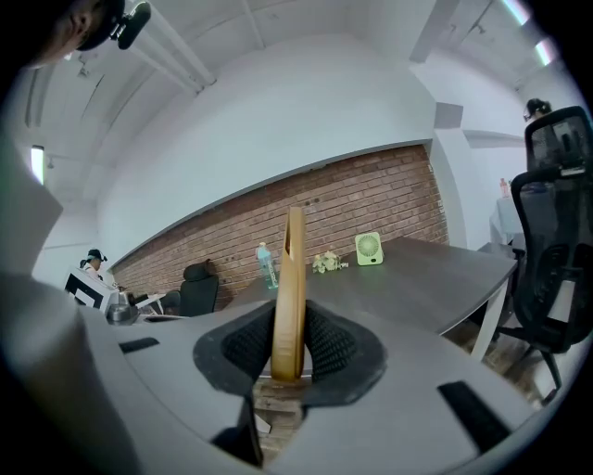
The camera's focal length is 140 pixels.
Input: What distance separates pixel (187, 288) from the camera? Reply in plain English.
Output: Estimated at 103.6 centimetres.
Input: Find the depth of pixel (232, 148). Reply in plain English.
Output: It's 92.3 centimetres away.
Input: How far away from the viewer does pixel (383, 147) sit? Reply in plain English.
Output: It's 80.5 centimetres away.
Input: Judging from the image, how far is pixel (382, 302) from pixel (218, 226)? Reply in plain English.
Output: It's about 125.2 centimetres.
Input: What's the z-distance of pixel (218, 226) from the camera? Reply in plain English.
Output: That's 114.0 centimetres.
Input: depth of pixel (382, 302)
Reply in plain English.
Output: About 36.7 centimetres.
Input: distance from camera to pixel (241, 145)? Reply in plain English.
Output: Approximately 91.1 centimetres.
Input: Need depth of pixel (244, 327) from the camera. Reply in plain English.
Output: I'd say 6.2 centimetres.
